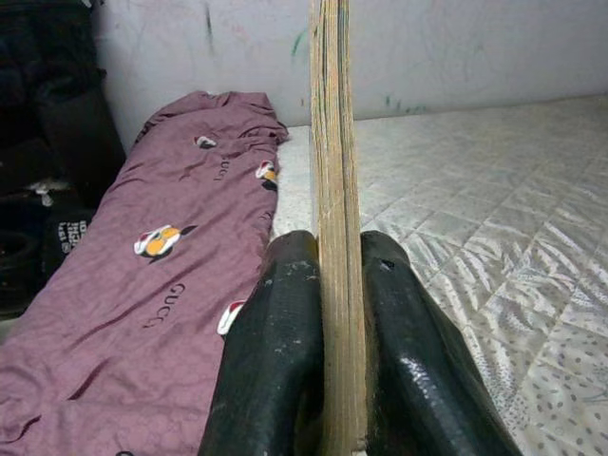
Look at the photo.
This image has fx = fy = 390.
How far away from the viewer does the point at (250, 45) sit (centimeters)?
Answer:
123.6
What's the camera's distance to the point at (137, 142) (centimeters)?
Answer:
123.7
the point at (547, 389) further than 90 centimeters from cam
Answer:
no
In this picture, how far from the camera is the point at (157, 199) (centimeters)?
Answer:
93.1
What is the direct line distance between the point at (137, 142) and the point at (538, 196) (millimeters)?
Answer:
1141
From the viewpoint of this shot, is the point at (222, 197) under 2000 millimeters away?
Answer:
yes
